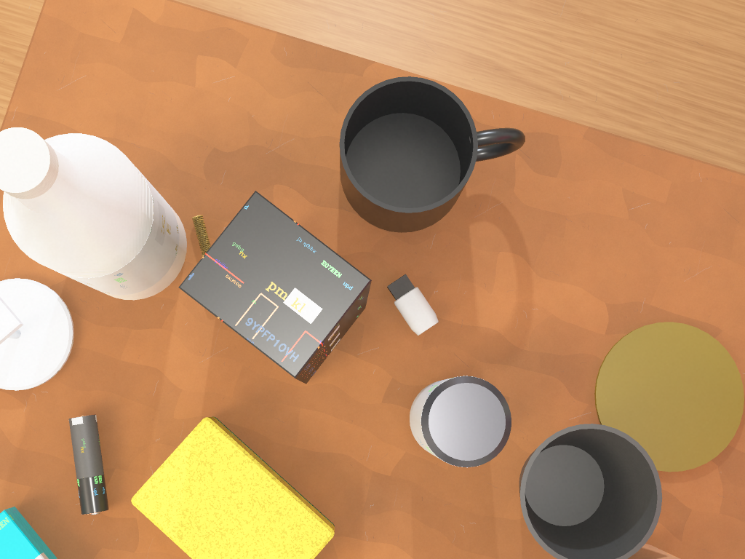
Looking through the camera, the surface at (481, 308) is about 33 in away.
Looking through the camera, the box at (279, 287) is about 26 in away.
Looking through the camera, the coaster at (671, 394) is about 33 in away.
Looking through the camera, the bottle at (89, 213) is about 24 in away.
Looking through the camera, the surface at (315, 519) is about 31 in away.
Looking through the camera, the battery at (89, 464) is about 32 in away.
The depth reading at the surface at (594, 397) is 33 in.
